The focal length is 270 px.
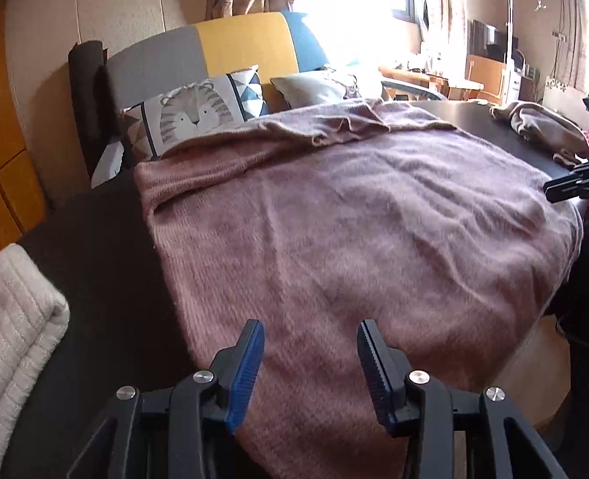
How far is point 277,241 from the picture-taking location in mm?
216

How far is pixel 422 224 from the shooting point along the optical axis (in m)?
0.204

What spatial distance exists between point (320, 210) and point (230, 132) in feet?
0.678

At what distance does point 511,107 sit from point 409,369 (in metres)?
0.887

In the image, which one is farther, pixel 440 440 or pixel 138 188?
pixel 138 188

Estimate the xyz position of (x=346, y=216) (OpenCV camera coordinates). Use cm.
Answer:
(4.4, -2.0, 22.7)

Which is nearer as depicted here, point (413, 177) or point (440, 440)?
point (440, 440)

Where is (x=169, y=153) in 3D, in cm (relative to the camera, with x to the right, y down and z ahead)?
(-19.8, -13.7, 37.5)

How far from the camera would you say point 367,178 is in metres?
0.270

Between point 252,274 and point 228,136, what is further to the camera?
point 228,136

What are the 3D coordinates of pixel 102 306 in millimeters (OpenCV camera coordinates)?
(-184, 60, 201)

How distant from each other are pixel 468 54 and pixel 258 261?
2.681 m

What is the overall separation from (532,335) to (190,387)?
0.728 ft

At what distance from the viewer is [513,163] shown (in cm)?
29.7

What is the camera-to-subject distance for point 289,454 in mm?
97

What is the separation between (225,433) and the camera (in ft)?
0.198

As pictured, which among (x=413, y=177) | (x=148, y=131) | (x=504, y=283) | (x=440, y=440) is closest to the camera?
(x=440, y=440)

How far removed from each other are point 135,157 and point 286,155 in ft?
2.343

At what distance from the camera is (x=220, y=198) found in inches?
11.10

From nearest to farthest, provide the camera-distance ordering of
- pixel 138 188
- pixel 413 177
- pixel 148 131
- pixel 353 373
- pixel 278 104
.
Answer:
1. pixel 353 373
2. pixel 413 177
3. pixel 138 188
4. pixel 148 131
5. pixel 278 104

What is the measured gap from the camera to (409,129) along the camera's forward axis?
0.398 metres

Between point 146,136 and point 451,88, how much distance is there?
1.502m

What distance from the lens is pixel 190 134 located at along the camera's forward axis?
792mm
